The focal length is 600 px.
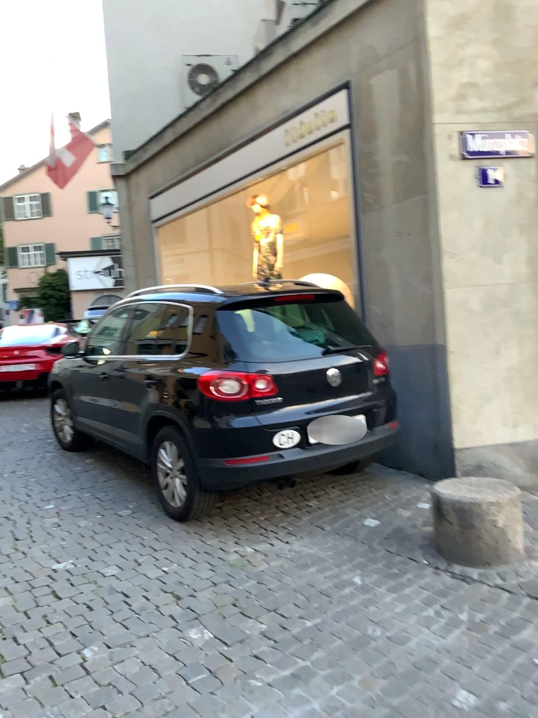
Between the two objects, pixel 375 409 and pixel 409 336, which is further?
pixel 409 336

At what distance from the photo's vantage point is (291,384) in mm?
3938

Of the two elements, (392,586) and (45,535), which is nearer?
(392,586)

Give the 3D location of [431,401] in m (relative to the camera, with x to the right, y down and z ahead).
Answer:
(1.30, 0.40, 4.75)

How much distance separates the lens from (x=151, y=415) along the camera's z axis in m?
4.53

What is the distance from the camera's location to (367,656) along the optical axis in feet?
8.22

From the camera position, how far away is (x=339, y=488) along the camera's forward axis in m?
4.68

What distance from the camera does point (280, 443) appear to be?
3816 millimetres

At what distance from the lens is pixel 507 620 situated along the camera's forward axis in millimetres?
2797

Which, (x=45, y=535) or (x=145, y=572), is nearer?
(x=145, y=572)

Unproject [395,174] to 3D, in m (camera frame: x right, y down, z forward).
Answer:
(1.07, -1.48, 4.99)

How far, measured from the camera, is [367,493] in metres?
4.54

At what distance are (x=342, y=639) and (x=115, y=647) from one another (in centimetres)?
99

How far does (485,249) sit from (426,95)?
1.26 metres

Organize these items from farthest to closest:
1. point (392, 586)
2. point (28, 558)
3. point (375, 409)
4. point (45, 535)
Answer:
point (375, 409) > point (45, 535) > point (28, 558) > point (392, 586)

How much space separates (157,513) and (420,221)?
9.82 ft

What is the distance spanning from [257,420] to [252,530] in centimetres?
75

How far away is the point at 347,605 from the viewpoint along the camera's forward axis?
2.93 m

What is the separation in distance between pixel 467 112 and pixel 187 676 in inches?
165

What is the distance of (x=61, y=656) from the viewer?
2.51 meters

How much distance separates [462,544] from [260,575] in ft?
3.80

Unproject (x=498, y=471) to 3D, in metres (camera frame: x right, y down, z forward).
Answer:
(1.71, 0.89, 4.43)

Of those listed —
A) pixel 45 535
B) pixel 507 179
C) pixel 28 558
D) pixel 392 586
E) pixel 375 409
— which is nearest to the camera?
pixel 392 586
